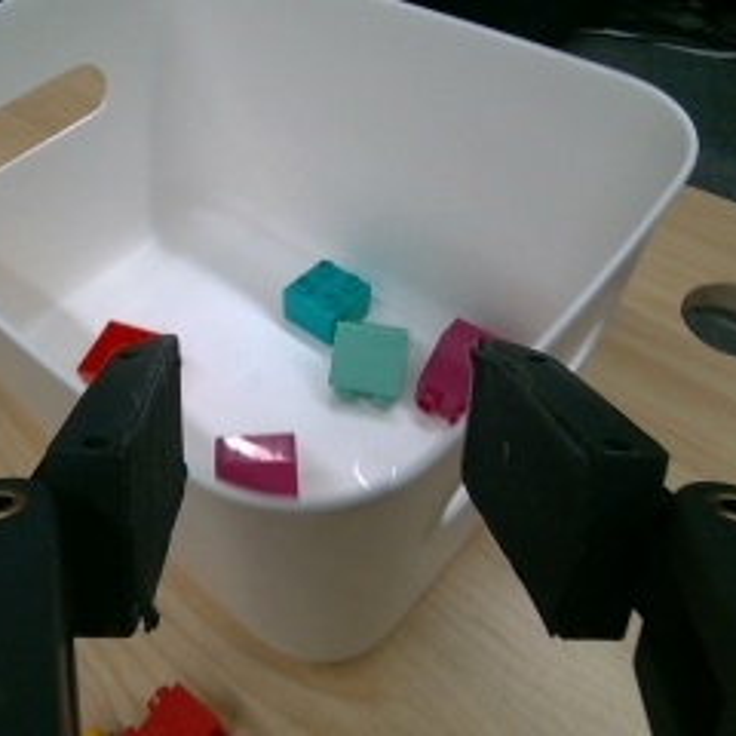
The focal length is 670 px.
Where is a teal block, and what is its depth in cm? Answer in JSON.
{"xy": [369, 351], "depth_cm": 29.7}
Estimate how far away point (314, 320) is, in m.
0.324
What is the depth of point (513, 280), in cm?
27.6
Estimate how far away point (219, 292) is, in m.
0.359
